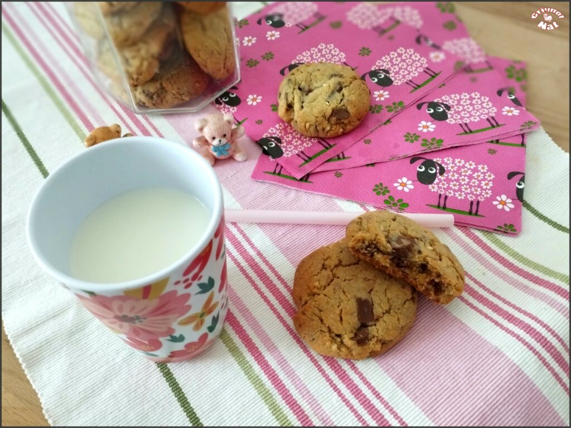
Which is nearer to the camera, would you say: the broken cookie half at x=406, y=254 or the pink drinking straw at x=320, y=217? broken cookie half
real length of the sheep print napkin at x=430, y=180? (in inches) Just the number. 6.1
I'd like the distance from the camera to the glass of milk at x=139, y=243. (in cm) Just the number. 28.0
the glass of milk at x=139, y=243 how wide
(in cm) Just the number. 7.7
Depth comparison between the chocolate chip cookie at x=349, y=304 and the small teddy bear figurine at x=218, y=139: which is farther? small teddy bear figurine
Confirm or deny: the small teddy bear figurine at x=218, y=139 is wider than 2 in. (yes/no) no
